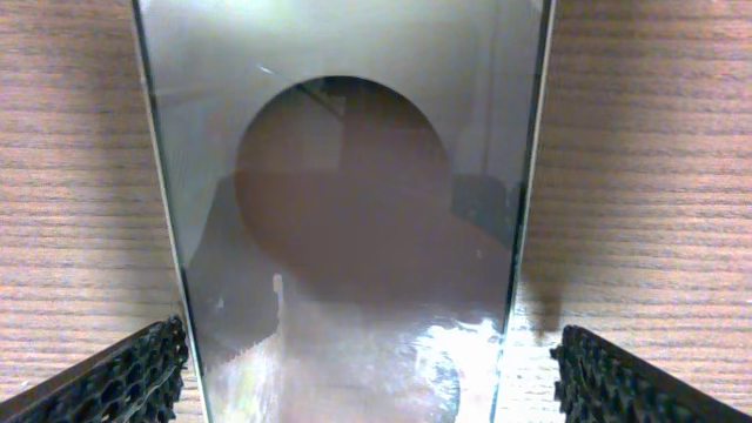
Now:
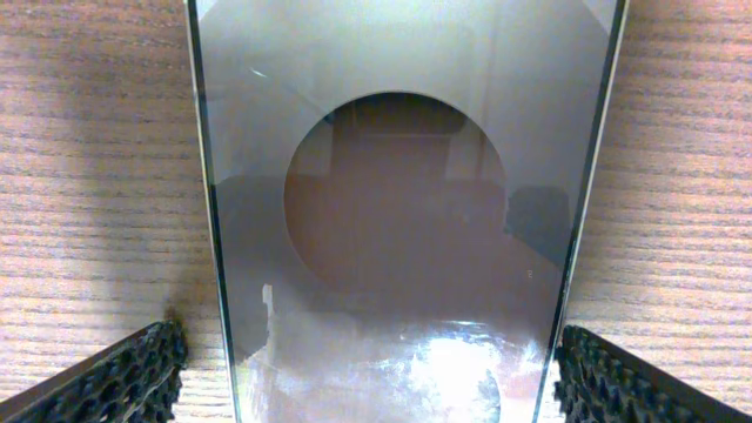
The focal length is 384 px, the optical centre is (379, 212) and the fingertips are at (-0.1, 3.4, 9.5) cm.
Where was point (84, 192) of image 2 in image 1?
[93, 183]
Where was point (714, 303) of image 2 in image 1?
[676, 283]
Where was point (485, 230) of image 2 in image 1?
[437, 213]
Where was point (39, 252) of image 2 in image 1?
[52, 242]
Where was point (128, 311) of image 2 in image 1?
[142, 301]
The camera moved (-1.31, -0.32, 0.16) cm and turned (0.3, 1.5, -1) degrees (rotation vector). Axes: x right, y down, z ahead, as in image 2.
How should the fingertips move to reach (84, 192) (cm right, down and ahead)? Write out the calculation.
In image 1: (93, 183)
Lens distortion: small
With the camera's turn undone = (93, 183) rotated by (-0.3, -1.5, 1) degrees = (78, 179)
Disparity in y = 179 - 192 = -13 px
Pixels from centre = 179 - 212 = -33 px
Depth = (focal length * move down - pixels from centre * move ahead) / disparity = (384 * (-0.32) - (-33) * 0.16) / (-13) = (-122.88 - (-5.28)) / (-13) = -117.6 / (-13) = 9.0 cm
Right of the camera = (x - centre x) * depth / focal length = (84 - 379) * 9.0 / 384 = -6.9 cm
Down from the camera = (y - centre y) * depth / focal length = (192 - 212) * 9.0 / 384 = -0.5 cm
From the fingertips = (right, down, depth) - fingertips = (-6.9, -0.5, 9.0) - (-0.1, 3.4, 9.5) = (-6.8, -3.9, -0.5) cm
Would the fingertips close on that exact spot? no
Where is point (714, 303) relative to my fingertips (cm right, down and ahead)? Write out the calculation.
In image 1: (676, 283)
Lens distortion: small
With the camera's turn undone = (676, 283) rotated by (-0.3, -1.5, 1) degrees = (659, 289)
Disparity in x = 659 - 714 = -55 px
Pixels from centre = 659 - 379 = 280 px
Depth = (focal length * move right - pixels from centre * move ahead) / disparity = (384 * (-1.31) - 280 * 0.16) / (-55) = (-503.04 - 44.8) / (-55) = -547.84 / (-55) = 10.0 cm
Right of the camera ≈ 8.9 cm
Down from the camera ≈ 2.4 cm
From the fingertips = (right, down, depth) - fingertips = (8.9, 2.4, 10.0) - (-0.1, 3.4, 9.5) = (9.0, -1.0, 0.5) cm
Would the fingertips close on that exact spot? no
